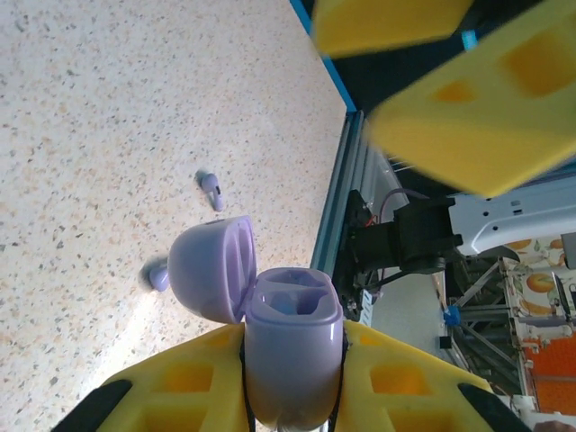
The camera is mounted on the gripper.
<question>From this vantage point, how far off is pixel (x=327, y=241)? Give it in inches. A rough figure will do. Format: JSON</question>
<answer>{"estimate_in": 18}</answer>
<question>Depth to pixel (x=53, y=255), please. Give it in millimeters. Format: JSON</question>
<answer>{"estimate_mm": 192}</answer>
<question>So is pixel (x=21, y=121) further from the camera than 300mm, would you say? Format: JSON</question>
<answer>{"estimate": false}</answer>
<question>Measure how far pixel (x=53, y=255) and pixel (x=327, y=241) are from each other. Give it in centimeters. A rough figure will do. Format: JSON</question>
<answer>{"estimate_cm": 32}</answer>
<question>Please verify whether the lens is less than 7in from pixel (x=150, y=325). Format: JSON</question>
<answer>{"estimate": false}</answer>
